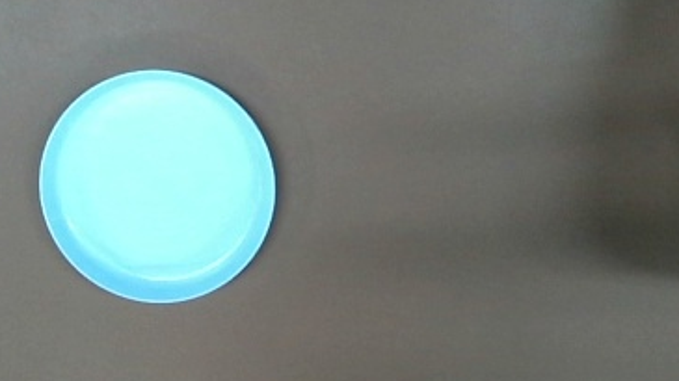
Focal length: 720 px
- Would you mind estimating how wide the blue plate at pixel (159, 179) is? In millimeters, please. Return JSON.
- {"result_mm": 187}
